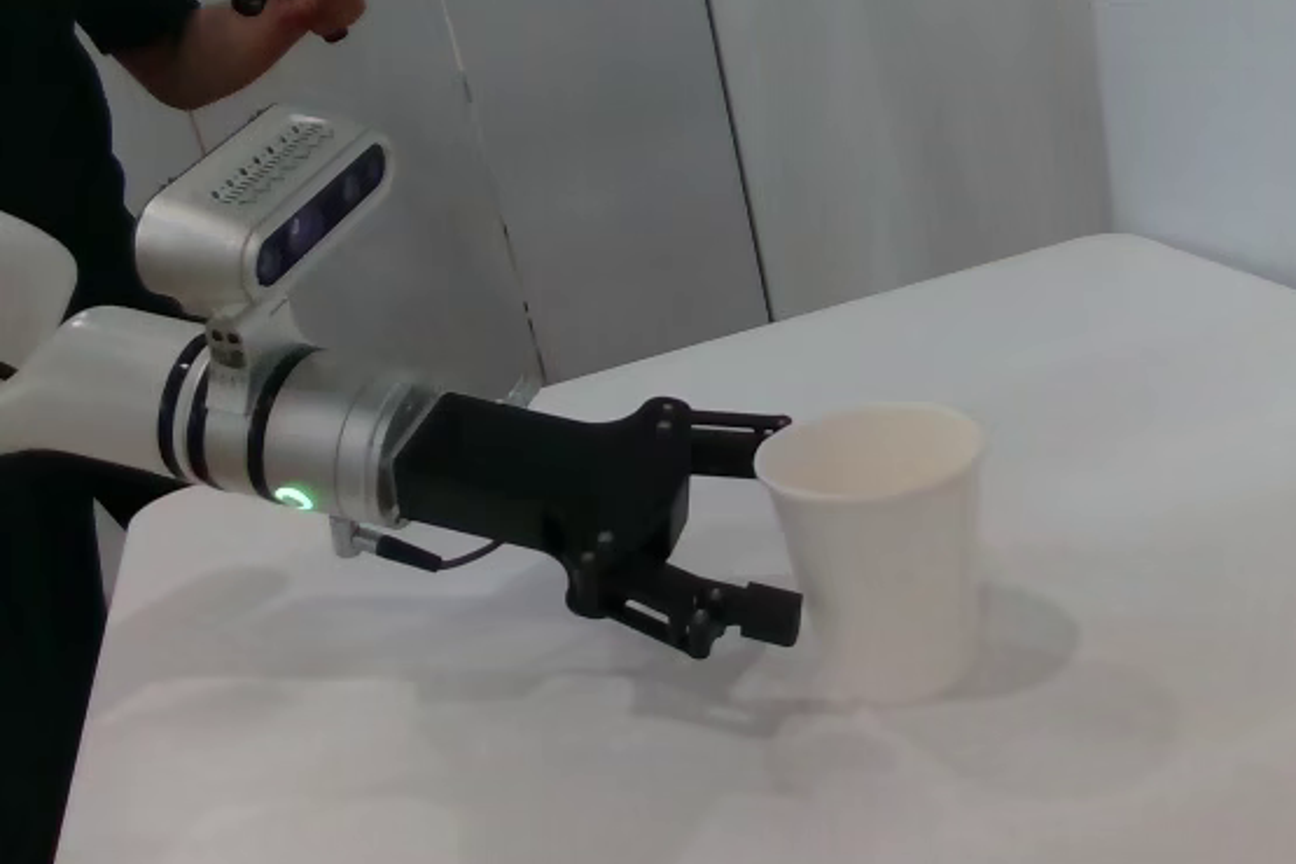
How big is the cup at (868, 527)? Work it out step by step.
True span ≈ 9.8 cm
Edges: (868, 407), (868, 701)
Span in pixels = 701 - 407 = 294 px
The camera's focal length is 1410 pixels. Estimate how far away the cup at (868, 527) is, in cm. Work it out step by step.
Distance = focal length * true span / span in pixels = 1410 * 9.8 / 294 = 47.0 cm
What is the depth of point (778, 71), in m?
1.837
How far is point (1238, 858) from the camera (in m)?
0.380
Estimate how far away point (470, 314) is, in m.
2.112
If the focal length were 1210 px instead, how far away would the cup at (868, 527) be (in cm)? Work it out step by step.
Distance = focal length * true span / span in pixels = 1210 * 9.8 / 294 = 40.3 cm
